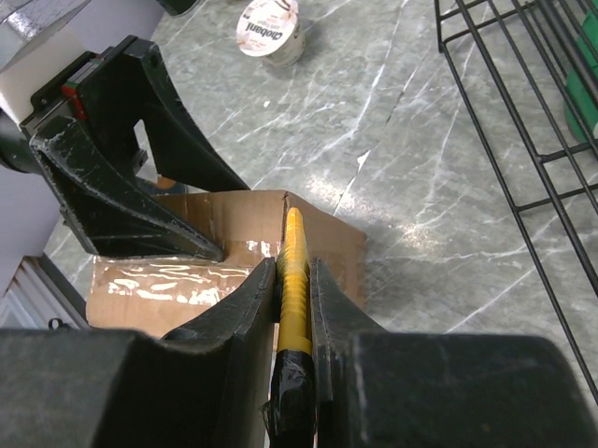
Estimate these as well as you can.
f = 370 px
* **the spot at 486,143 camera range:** 14.9 inches
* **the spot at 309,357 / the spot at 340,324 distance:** 0.7 inches
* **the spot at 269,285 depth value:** 4.5 inches
